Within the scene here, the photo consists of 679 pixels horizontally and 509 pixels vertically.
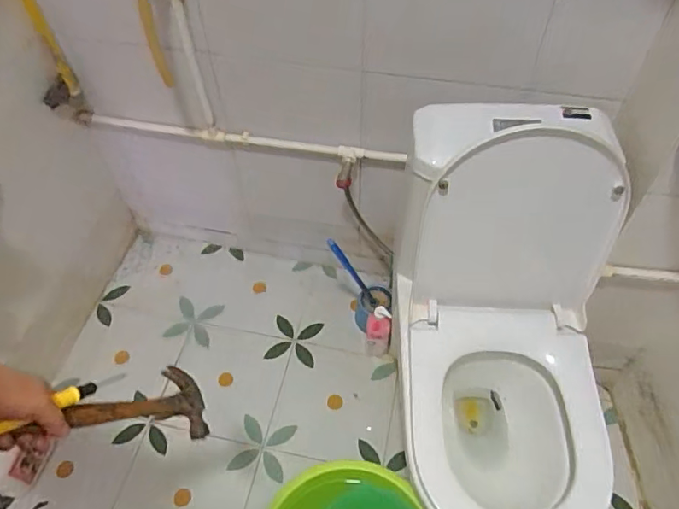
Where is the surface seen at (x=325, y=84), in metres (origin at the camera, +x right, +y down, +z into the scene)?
(-0.028, -0.356, 1.094)

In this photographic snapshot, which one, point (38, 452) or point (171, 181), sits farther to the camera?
point (171, 181)

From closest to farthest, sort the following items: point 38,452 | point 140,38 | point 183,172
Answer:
point 140,38 → point 38,452 → point 183,172

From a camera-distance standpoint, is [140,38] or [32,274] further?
[32,274]

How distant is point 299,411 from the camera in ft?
4.344

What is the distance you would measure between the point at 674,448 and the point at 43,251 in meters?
1.488

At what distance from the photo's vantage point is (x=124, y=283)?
152.9 cm

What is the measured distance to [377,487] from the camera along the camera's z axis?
938mm

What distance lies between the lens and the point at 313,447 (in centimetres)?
127.2

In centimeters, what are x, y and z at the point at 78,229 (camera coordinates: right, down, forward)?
(-68.4, -6.6, 137.3)

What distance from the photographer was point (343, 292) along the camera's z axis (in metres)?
1.513

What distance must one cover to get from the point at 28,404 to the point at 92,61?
0.885 m

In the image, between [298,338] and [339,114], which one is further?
[298,338]

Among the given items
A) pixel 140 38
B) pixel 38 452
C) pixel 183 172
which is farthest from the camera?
pixel 183 172

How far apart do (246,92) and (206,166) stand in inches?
10.99

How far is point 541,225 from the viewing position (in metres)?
0.912

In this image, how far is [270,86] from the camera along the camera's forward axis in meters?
1.158

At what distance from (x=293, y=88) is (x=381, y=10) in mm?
273

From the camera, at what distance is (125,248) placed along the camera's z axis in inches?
64.76

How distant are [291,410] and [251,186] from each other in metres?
0.589

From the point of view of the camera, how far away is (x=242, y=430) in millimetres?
1300

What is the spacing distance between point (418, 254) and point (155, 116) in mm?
704

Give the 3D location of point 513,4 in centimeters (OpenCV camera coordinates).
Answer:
(29.3, -42.0, 87.4)
